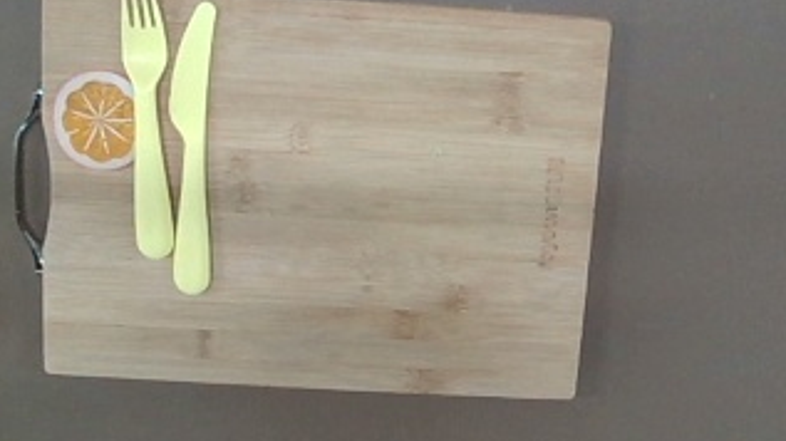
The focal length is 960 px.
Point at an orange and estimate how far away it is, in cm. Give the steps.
Pixel: (95, 127)
Edges: (92, 73), (92, 167)
Size in the image = 167 − 73 = 94 px
True size ≈ 5.5 cm
Depth = focal length × true size ÷ size in the image = 960 × 5.5 ÷ 94 = 56.2 cm
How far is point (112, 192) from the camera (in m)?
0.57
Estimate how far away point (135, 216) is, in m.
0.57
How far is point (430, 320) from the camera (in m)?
0.59
